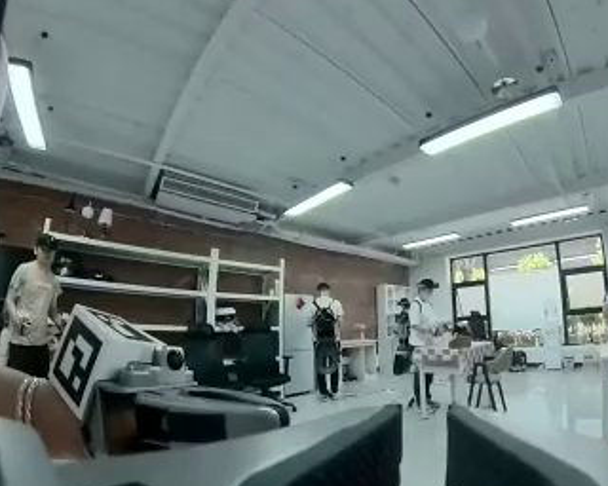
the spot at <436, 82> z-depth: 1.96 m
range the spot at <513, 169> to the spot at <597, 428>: 3.05 m
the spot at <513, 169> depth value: 2.81 m
